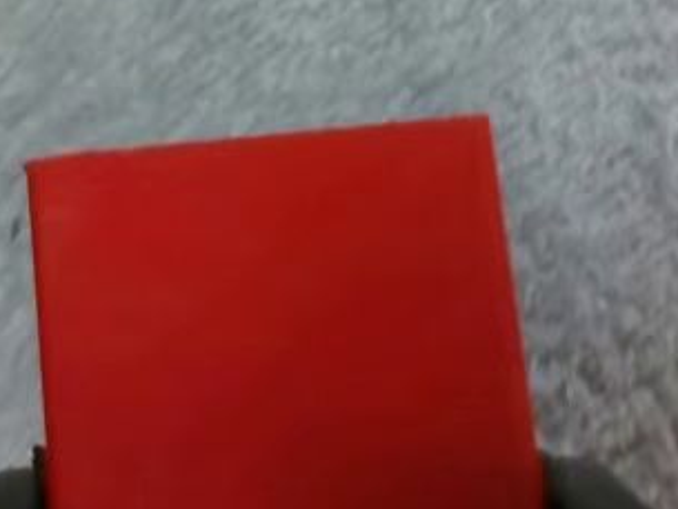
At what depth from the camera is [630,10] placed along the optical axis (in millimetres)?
235

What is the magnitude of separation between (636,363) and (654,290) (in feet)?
0.04

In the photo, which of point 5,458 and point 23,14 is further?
point 23,14

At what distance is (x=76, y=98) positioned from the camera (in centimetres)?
23.1

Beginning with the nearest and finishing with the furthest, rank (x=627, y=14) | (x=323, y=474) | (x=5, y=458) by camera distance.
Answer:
(x=323, y=474) < (x=5, y=458) < (x=627, y=14)

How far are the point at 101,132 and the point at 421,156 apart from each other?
13.3 centimetres

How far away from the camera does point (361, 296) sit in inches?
4.08

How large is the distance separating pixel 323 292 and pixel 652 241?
0.13 metres

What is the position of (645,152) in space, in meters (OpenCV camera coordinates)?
(0.050, -0.017, 0.228)

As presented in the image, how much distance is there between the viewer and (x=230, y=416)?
102 mm

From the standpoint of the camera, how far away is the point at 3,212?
0.738ft

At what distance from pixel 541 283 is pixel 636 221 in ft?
0.06

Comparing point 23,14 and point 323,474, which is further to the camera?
point 23,14

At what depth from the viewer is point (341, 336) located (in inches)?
4.06

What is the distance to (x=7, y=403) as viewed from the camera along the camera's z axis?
0.711 ft

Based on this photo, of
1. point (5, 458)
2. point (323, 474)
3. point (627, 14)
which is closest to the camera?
point (323, 474)

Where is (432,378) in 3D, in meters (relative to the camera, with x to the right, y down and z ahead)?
(0.007, 0.009, 0.104)

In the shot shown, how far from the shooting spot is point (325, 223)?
4.10 inches

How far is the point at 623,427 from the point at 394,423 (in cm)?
12.0

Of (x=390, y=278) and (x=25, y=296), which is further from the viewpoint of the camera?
(x=25, y=296)

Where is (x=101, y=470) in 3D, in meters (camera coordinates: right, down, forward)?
(-0.018, 0.016, 0.101)

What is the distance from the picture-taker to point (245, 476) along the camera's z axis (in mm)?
101
